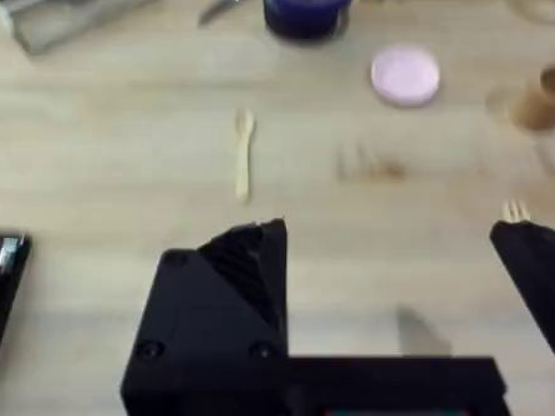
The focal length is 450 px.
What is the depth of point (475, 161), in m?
0.492
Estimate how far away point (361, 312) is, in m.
0.428
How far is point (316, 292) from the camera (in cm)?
43.5
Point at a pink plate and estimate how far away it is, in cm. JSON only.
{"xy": [406, 72], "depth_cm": 53.4}
